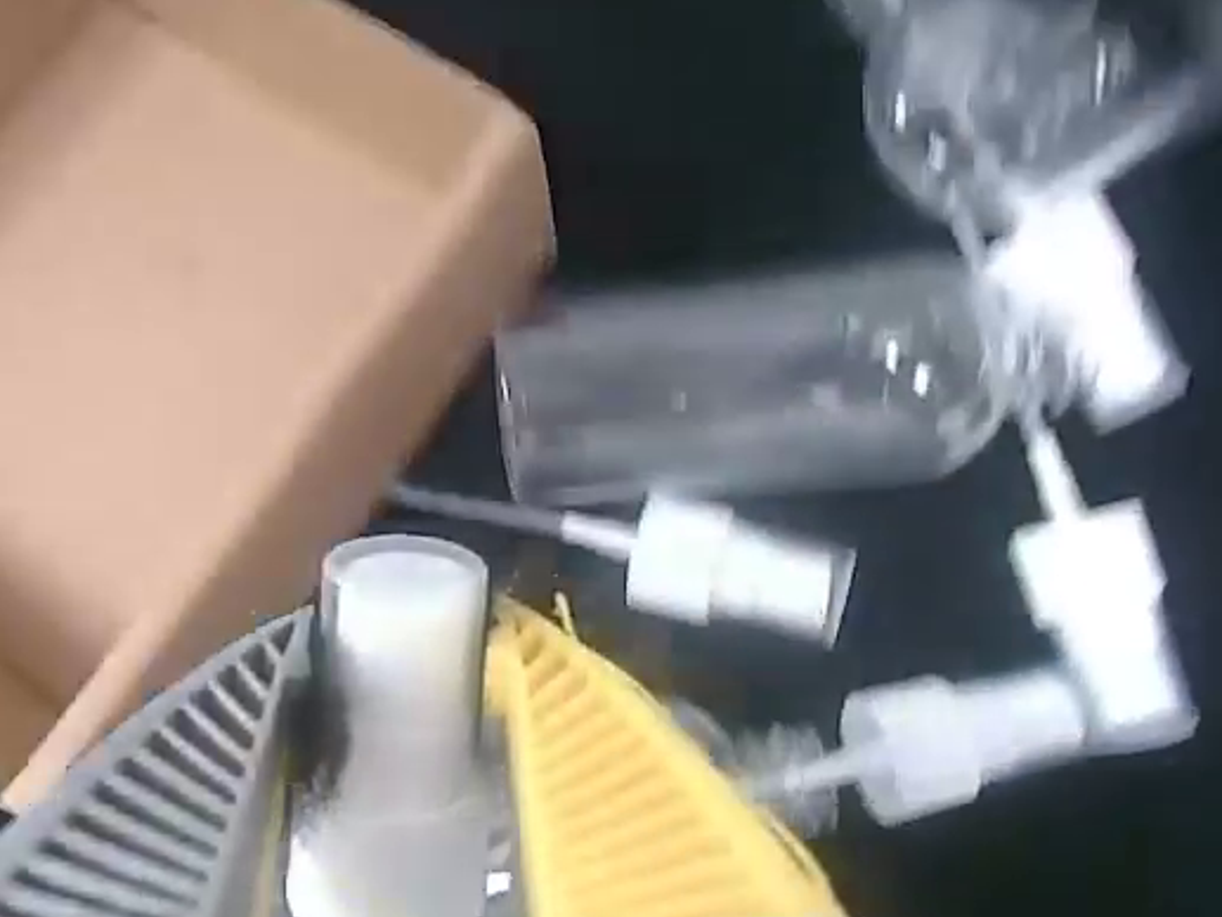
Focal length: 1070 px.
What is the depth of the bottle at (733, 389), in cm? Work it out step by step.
Physical size ~ 12.2 cm
Edges: (502, 417), (1056, 352)
Size in pixels = sqrt((1056 - 502)**2 + (417 - 352)**2) = 558 px
Depth = focal length * physical size / size in pixels = 1070 * 12.2 / 558 = 23.4 cm
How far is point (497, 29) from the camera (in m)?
0.29
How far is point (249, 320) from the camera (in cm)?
28.4
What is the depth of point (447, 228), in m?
0.21
